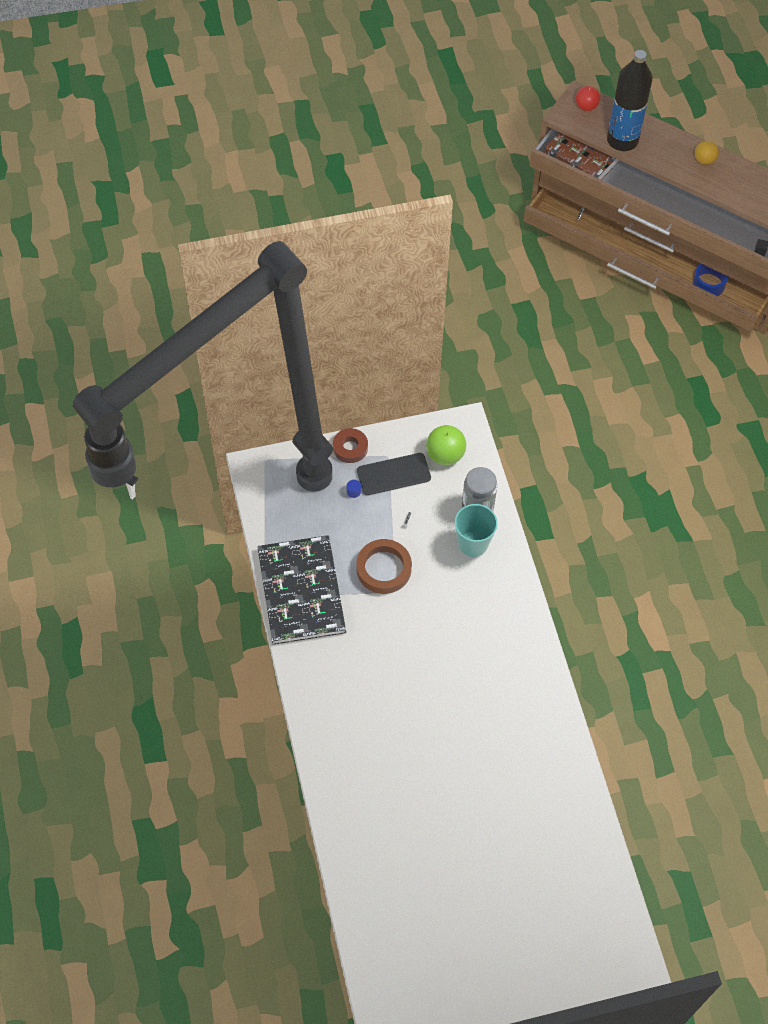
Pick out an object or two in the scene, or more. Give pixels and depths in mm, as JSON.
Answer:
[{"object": "book", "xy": [301, 589], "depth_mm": 2941}]

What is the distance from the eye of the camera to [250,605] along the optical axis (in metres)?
3.96

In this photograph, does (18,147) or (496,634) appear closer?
(496,634)

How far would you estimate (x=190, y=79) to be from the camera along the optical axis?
485.7 centimetres

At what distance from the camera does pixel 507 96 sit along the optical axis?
483.4 centimetres

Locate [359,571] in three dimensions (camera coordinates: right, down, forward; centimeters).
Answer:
(-4.7, 11.5, 295.1)

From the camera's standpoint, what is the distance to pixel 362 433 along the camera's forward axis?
3.11 meters

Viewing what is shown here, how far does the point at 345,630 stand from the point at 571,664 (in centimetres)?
113.9

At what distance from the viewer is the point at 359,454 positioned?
10.124 feet

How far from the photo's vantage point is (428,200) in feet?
10.16

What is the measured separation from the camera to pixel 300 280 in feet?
8.08

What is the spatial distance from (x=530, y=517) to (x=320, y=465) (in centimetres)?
120.4

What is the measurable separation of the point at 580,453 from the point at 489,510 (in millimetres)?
1299

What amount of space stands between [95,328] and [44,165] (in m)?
0.65

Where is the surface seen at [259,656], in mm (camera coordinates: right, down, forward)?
(-316, 367, 3890)

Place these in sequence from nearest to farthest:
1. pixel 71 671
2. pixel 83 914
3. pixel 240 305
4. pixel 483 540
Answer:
1. pixel 240 305
2. pixel 483 540
3. pixel 83 914
4. pixel 71 671

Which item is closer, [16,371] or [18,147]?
[16,371]

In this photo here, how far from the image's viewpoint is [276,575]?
2955 millimetres
